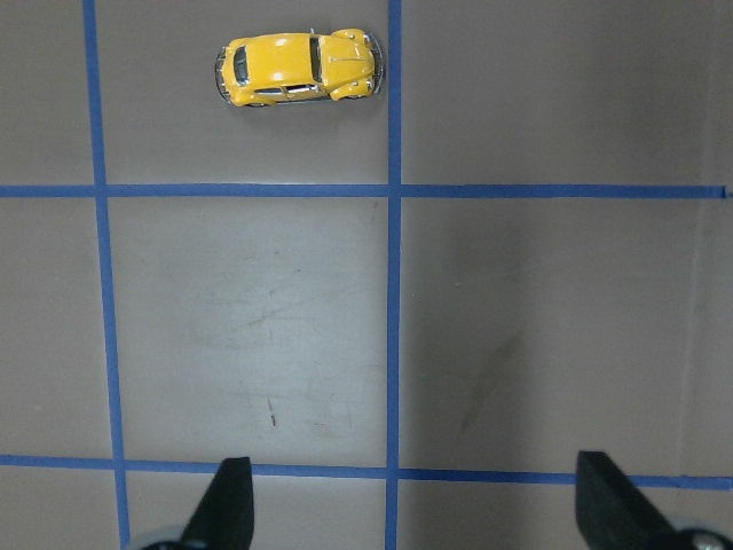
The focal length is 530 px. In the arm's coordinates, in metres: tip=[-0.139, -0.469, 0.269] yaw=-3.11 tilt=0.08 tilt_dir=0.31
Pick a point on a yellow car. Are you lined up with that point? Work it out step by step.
Yellow car: pixel (289, 68)
Where the gripper would land: (411, 303)
Error right in the image ≈ -0.086 m
Error up in the image ≈ 0.179 m
Image right, in the arm's axes = (cos(yaw), sin(yaw)) = (cos(-3.11), sin(-3.11)) = (-1.000, -0.032)
Image up, in the arm's axes = (-sin(yaw), cos(yaw)) = (0.032, -1.000)
Move = error right · image right + error up · image up = -0.086 · (-1.000, -0.032) + 0.179 · (0.032, -1.000) = (0.092, -0.176) m
Target = tip + move = (-0.139, -0.469) + (0.092, -0.176) = (-0.047, -0.645) m
Distance to move = √(0.092² + (-0.176)²) = 0.199 m
Lined up (within 0.02 m)? 0.199 ≥ 0.02, so no
